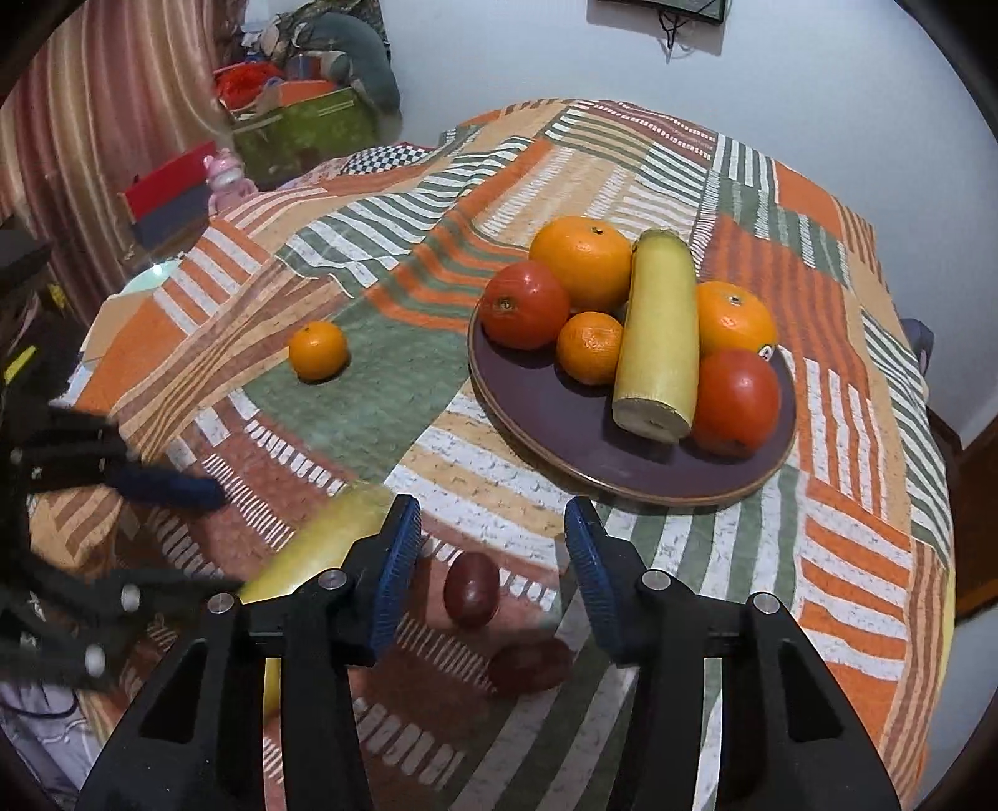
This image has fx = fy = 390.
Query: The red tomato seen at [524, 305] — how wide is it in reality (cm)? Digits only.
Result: 4.5
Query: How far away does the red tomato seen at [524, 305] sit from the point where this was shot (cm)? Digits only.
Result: 17.7
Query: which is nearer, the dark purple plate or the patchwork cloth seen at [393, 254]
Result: dark purple plate
